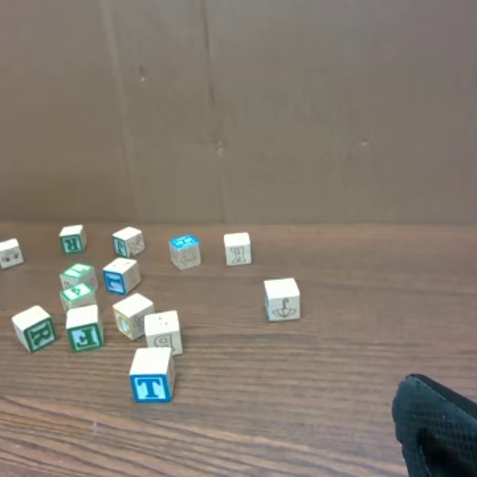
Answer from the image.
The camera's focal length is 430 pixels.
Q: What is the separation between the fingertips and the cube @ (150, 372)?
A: 24.9 centimetres
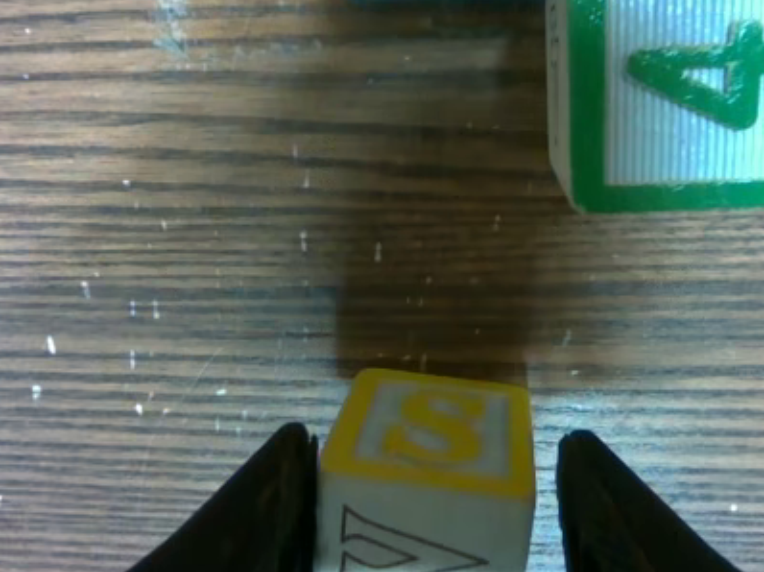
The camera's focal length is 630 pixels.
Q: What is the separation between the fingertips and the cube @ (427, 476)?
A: 1.4 centimetres
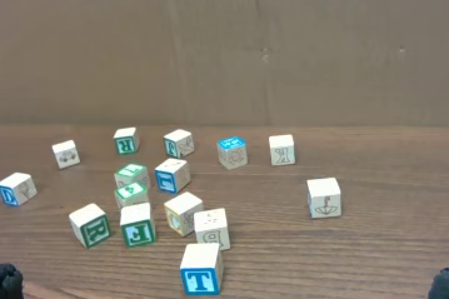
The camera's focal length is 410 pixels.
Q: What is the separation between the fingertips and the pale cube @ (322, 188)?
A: 32.8 centimetres
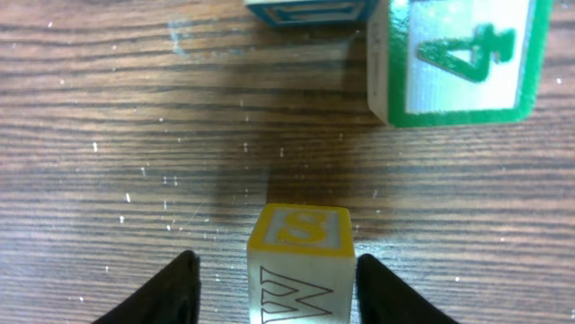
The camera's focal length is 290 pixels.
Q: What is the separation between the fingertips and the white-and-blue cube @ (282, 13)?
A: 7.5 centimetres
